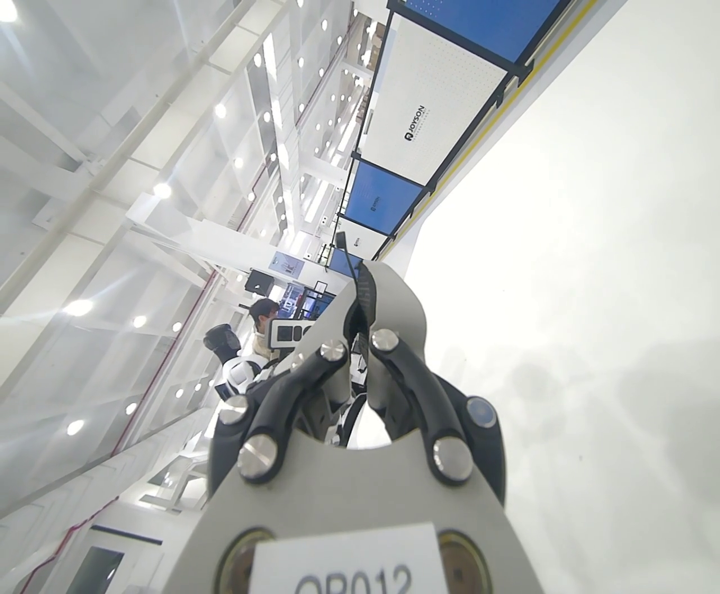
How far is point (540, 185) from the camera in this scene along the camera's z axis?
0.954ft

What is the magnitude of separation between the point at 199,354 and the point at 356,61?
8.027 metres

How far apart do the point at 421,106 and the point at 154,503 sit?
7.965 metres

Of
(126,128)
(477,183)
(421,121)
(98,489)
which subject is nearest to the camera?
(477,183)

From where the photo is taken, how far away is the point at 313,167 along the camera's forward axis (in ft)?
20.620

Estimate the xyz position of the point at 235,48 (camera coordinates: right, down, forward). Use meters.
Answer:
(-2.147, -3.898, 4.176)

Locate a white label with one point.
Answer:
(348,562)

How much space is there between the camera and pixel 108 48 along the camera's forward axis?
120.76 inches

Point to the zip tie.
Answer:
(341, 241)

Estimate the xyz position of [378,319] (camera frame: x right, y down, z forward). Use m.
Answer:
(0.006, 0.015, 0.102)

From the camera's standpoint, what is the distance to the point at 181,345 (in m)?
5.459

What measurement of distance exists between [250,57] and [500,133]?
462.1 centimetres

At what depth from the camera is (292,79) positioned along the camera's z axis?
5.303 metres

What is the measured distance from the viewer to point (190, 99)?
3.953 m

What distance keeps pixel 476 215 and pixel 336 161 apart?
6613 millimetres

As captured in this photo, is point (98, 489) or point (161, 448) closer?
point (98, 489)

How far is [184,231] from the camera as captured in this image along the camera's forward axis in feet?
14.145

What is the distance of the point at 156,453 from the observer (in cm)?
535.4

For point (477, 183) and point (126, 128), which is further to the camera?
point (126, 128)
